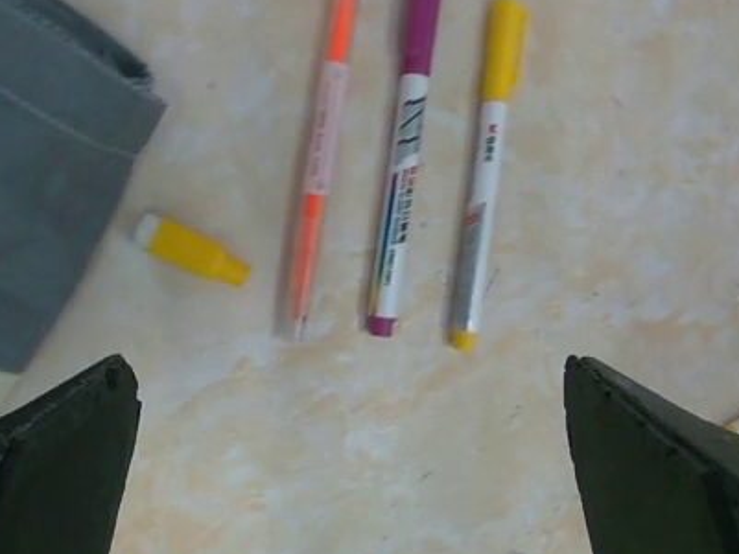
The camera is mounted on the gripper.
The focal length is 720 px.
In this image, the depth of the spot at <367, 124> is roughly 27.4 centimetres.
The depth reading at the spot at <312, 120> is 26.5 centimetres.
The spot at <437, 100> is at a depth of 28.6 centimetres.
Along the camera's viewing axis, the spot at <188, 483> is 25.4 centimetres out.
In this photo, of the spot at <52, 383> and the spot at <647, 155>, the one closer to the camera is the spot at <52, 383>.
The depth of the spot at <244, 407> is 26.1 centimetres.
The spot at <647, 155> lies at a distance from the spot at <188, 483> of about 24.3 centimetres.
